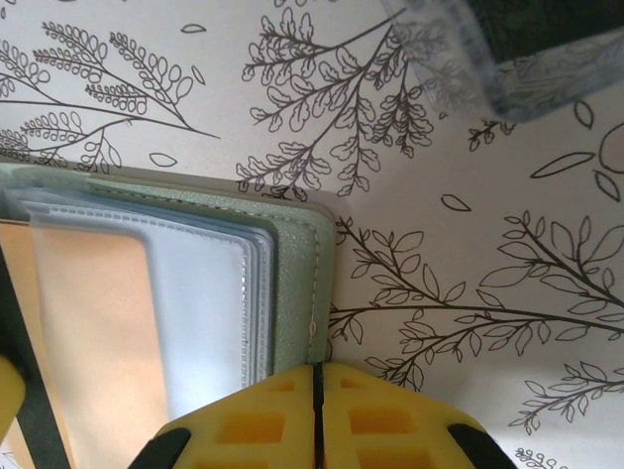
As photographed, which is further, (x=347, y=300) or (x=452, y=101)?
(x=347, y=300)

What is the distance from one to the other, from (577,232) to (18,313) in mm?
130

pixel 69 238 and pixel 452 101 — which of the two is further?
pixel 69 238

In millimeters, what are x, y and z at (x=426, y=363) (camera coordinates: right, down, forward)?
(26, 29, 87)

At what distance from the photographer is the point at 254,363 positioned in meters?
0.091

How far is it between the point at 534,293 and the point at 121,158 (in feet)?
0.300

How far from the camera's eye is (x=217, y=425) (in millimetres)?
65

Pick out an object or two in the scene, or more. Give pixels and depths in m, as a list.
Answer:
- pliable card holder [295,254]: 0.081 m

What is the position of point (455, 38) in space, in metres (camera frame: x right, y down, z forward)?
(0.023, -0.031, 0.061)

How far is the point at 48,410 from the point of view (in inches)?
4.65

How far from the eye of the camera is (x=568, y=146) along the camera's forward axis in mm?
63

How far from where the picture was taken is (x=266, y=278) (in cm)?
8.2

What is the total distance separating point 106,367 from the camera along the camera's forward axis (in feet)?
0.336

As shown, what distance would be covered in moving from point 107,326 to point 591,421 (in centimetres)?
11.3

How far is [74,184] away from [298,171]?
54 mm

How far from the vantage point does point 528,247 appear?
71 millimetres

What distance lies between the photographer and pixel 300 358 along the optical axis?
0.297 feet
